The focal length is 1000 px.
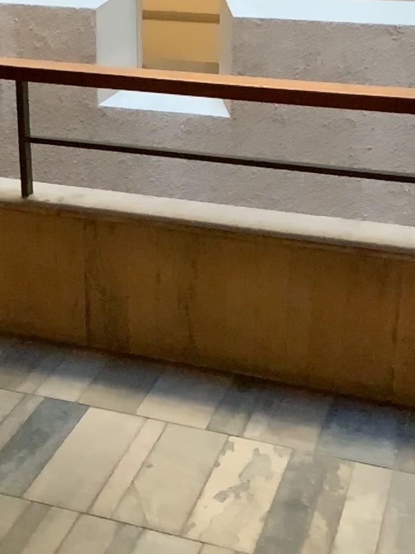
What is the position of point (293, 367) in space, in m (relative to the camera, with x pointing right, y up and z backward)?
(0.26, -0.27, -3.10)

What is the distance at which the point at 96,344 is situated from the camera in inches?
130

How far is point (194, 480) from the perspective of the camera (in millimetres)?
2672

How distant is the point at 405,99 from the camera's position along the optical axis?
278cm

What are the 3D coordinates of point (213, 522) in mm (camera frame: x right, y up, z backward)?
(13, -601, -2516)

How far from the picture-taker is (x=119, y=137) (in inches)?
123

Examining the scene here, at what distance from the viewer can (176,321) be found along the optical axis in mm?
3173

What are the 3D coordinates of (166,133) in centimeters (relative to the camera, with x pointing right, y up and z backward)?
(-13, 45, -309)

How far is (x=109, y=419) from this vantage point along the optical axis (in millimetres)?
2926

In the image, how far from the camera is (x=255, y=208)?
120 inches

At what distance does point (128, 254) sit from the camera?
10.3 ft

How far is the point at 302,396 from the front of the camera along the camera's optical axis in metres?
3.08
